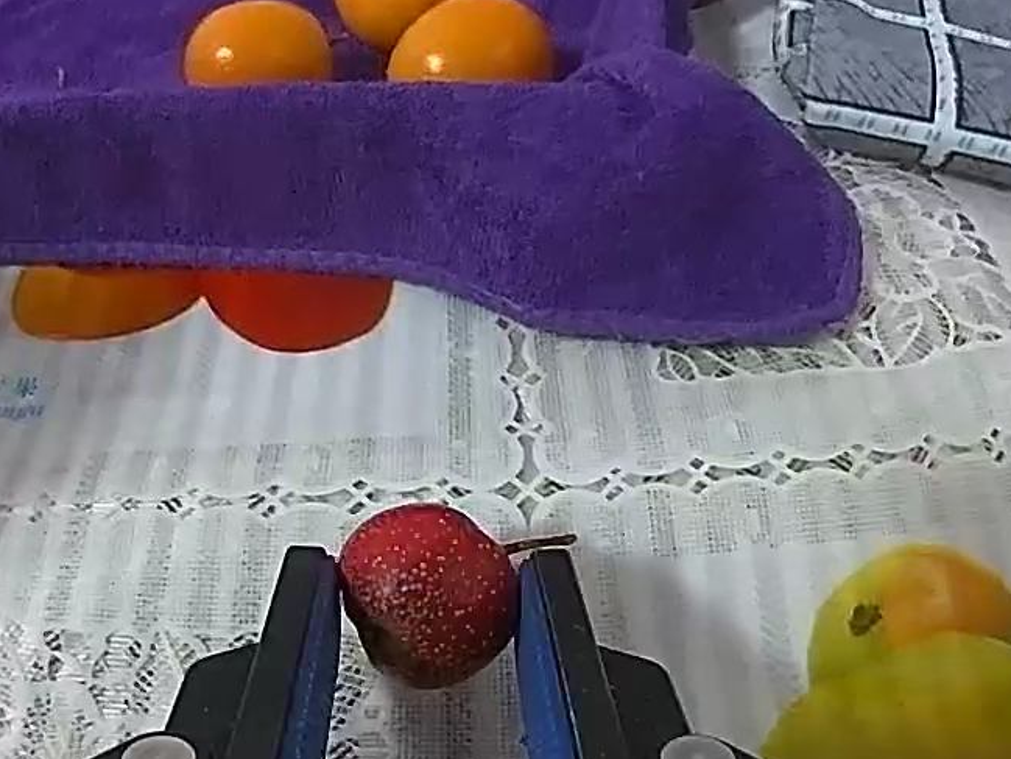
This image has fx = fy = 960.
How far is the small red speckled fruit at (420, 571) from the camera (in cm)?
11.9
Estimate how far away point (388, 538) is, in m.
0.116
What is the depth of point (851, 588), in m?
0.133
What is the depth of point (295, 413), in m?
0.166
